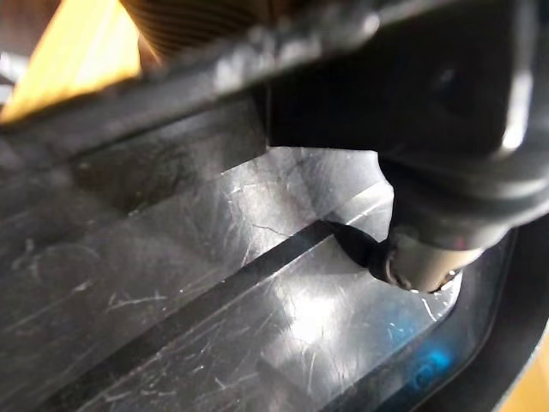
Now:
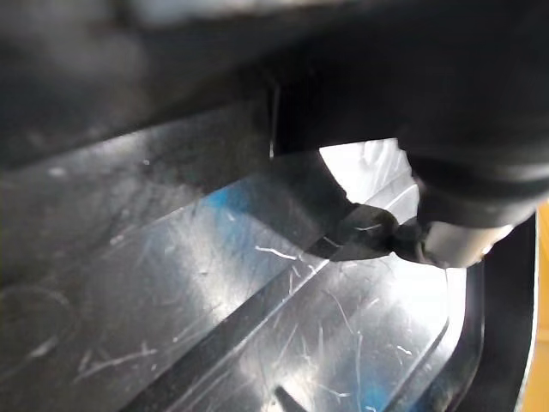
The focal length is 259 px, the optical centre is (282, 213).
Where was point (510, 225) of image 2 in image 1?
on the gripper
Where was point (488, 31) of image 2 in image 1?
on the gripper
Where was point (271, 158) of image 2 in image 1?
on the gripper
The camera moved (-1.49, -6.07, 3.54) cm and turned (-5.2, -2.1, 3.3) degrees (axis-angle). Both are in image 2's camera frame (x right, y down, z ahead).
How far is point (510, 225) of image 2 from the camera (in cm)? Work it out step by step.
In image 1: it moves with the camera, so can't triangulate
Depth by eye ≈ 5.5 cm
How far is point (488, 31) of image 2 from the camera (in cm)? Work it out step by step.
In image 1: it moves with the camera, so can't triangulate
Depth by eye ≈ 3.6 cm
